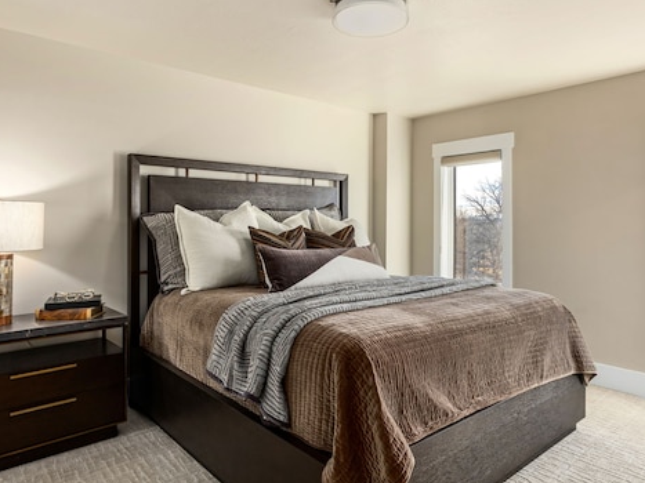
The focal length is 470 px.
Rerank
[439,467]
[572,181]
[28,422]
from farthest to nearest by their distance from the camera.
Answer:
[572,181] > [28,422] > [439,467]

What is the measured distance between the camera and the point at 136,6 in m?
2.43

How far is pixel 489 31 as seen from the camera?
264cm

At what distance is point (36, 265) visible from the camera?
9.50 feet

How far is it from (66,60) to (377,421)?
2870 mm

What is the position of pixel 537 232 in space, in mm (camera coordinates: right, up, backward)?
(1841, 77, -3917)

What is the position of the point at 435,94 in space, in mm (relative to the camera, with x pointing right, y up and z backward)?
(981, 1270, -3976)

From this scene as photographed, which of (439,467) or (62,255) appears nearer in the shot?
(439,467)

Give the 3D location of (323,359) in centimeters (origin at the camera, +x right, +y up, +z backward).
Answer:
(1, -42, -166)

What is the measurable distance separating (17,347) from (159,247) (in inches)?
38.8

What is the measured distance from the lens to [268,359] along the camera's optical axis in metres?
1.86

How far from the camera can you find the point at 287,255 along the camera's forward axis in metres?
2.79

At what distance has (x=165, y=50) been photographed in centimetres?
305

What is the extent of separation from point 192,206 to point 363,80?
1.63 m

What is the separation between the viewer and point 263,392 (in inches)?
72.8

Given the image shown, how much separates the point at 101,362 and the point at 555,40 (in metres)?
3.24

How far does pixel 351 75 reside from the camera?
3501mm

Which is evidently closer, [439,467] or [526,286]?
[439,467]

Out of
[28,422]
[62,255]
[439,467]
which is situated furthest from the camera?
[62,255]

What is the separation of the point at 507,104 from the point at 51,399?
4.01 meters

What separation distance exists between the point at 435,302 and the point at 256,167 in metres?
2.12

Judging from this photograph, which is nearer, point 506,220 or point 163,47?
point 163,47

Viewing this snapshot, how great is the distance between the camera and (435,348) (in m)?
1.85
